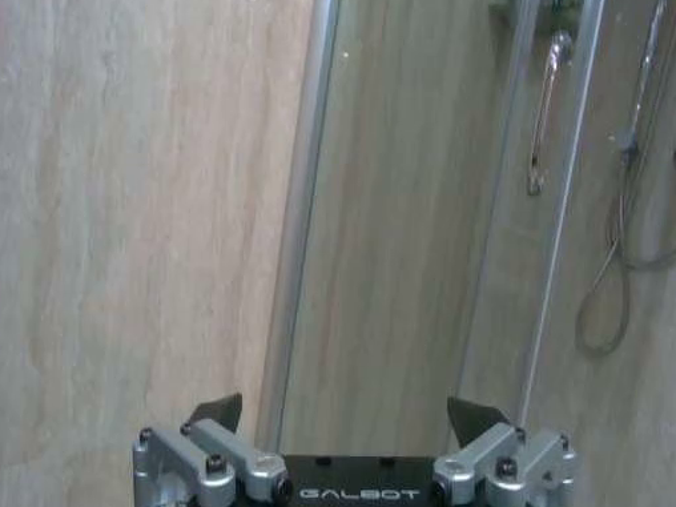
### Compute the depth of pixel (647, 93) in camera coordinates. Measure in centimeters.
114.2 centimeters

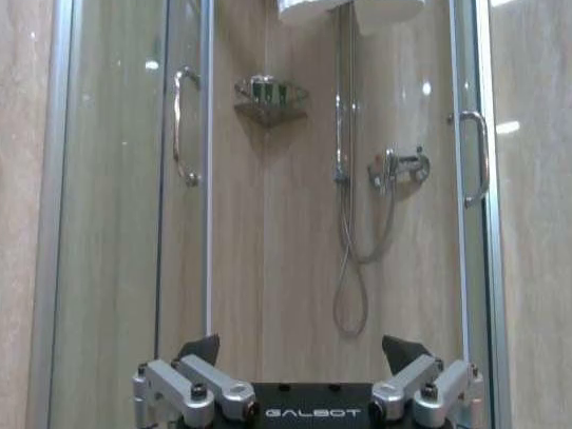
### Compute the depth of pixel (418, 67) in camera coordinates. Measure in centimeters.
117.5 centimeters

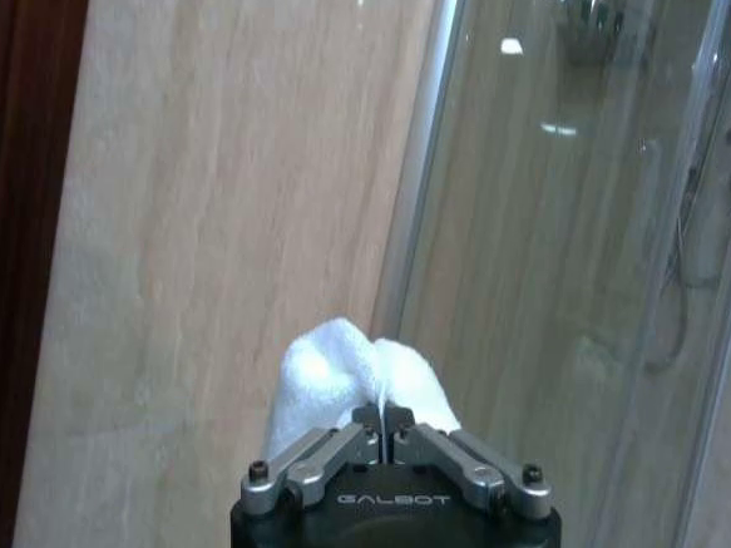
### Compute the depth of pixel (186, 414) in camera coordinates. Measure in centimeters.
45.1 centimeters

